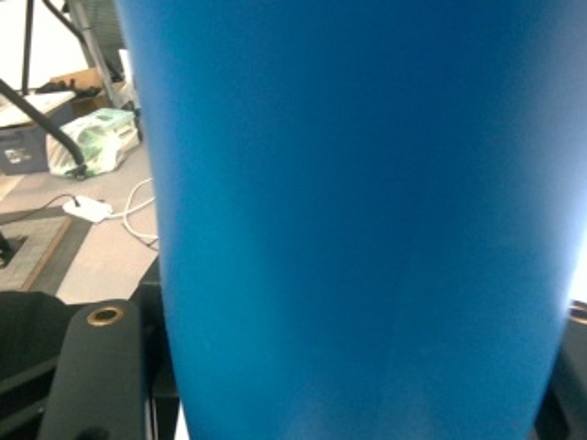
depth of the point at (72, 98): 2.5 m
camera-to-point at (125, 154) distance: 2.2 m
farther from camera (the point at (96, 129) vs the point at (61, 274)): The point at (96, 129)
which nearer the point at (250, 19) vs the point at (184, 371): The point at (250, 19)
